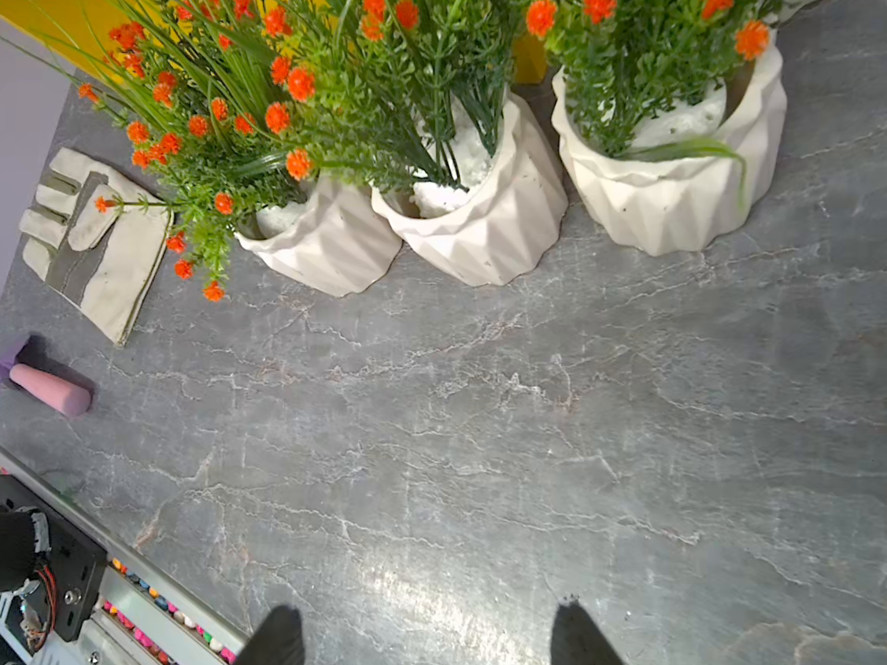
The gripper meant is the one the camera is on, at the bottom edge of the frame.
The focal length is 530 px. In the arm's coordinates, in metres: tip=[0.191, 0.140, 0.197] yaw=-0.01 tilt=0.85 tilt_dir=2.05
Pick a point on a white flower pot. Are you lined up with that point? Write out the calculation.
White flower pot: at (335, 251)
Going straight down, the gripper lands at: (609, 547)
Gap right in the picture ≈ -0.132 m
Gap up in the picture ≈ 0.150 m
Picture right, in the arm's axes = (cos(yaw), sin(yaw)) = (cos(-0.01), sin(-0.01)) = (1.000, -0.010)
Picture up, in the arm's axes = (-sin(yaw), cos(yaw)) = (0.010, 1.000)
Move = gap right * picture right + gap up * picture up = -0.132 * (1.000, -0.010) + 0.150 * (0.010, 1.000) = (-0.131, 0.151) m
New position = tip + move = (0.191, 0.140) + (-0.131, 0.151) = (0.060, 0.291) m
Distance to move = sqrt((-0.131)^2 + 0.151^2) = 0.200 m
Lined up (within 0.02 m)? 0.200 >= 0.02, so no
